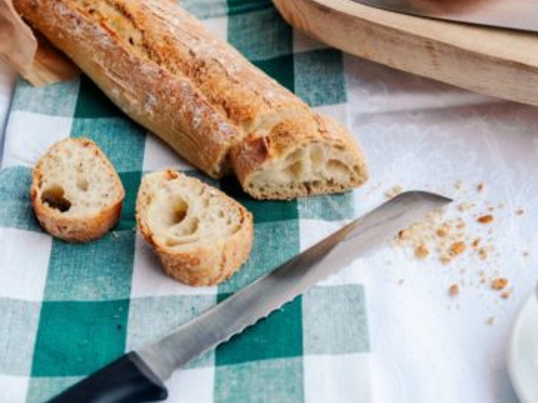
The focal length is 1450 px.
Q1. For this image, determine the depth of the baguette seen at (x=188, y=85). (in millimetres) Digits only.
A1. 759

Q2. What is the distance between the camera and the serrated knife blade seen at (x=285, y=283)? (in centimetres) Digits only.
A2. 67.8

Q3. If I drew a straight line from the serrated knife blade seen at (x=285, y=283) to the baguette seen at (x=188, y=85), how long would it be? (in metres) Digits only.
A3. 0.140

